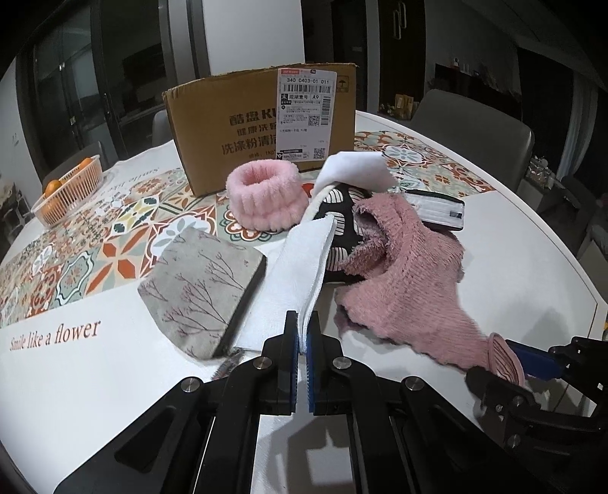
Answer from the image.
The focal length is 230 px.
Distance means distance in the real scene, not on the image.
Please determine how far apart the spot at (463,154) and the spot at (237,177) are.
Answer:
48.9 centimeters.
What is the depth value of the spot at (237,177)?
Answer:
20.5 centimeters.
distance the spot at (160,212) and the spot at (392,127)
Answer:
54.0 centimeters.
